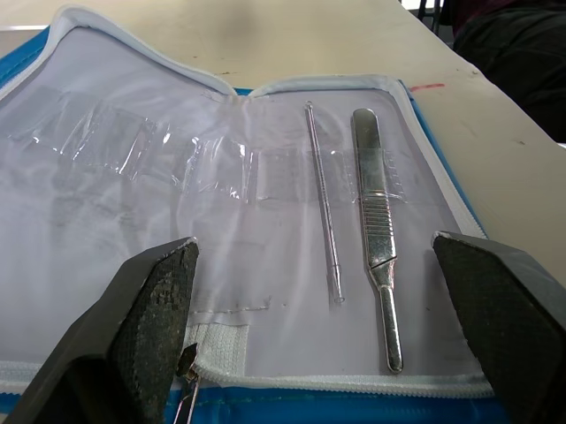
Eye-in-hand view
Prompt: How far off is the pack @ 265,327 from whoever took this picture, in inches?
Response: 3.3

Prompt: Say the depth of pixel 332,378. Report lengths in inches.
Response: 3.0

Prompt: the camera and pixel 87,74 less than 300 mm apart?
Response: yes

